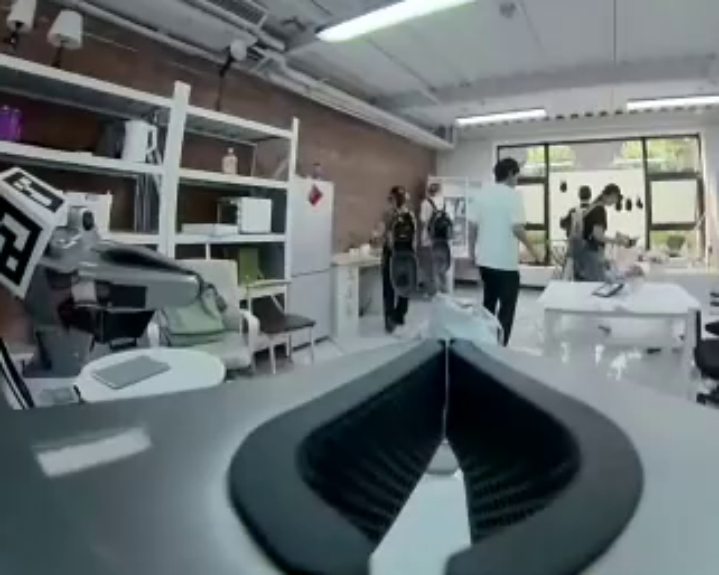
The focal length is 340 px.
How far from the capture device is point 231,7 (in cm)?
196.0

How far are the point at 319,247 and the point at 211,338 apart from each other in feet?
4.674

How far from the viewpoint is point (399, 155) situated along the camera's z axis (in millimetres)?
5074

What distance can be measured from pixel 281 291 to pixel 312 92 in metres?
2.105

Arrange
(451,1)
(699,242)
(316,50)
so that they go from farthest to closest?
(699,242) → (316,50) → (451,1)

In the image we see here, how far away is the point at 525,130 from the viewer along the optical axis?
14.723 feet

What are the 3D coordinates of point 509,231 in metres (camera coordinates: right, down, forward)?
(1.101, -0.382, 2.334)

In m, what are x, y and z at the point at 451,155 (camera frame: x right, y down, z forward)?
(1.517, -2.223, 5.324)

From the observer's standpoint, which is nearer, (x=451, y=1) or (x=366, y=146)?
(x=451, y=1)

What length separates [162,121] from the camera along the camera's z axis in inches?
91.22

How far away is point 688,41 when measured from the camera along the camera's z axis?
61.21 inches

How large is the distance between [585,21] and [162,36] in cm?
351.2

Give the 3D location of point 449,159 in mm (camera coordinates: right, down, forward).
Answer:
(1471, -2132, 5317)

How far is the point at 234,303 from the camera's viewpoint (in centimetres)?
241.9

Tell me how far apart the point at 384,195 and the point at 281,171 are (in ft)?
7.631

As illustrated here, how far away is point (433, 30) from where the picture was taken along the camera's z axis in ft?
7.754

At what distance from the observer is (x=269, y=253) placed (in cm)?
305.8

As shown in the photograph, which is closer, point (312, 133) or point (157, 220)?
point (157, 220)

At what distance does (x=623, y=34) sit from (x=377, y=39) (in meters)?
2.361

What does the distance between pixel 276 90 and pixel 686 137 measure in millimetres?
5679

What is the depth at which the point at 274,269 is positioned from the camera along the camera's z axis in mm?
3049

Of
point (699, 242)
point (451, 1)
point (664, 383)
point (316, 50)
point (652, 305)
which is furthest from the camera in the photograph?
point (699, 242)

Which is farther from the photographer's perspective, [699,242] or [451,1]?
[699,242]
